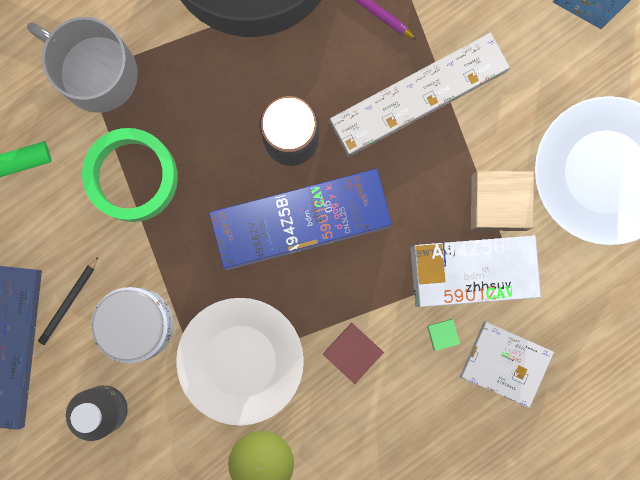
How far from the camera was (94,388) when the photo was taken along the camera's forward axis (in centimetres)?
163.1

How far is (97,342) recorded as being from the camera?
63.18 inches

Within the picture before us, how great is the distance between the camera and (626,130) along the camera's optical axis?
1705mm

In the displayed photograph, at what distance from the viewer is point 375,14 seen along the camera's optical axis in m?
1.708

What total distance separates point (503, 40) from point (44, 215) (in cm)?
55.2

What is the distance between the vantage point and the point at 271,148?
158.3 centimetres

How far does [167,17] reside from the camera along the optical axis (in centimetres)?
171.7

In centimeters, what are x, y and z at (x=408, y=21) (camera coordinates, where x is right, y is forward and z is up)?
(10.0, 171.7, 24.6)

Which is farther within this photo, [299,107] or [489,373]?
[489,373]

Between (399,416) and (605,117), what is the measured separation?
1.330 ft

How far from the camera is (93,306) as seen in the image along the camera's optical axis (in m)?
1.703

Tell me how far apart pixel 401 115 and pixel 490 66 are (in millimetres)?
112

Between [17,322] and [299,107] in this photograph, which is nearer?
[299,107]

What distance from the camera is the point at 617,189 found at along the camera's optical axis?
1.705 meters

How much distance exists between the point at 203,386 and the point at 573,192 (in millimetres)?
466

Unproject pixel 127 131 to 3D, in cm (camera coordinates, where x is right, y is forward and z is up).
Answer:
(-21.0, 166.3, 11.8)

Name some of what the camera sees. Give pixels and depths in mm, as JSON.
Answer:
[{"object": "plate", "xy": [239, 361], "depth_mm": 1696}]
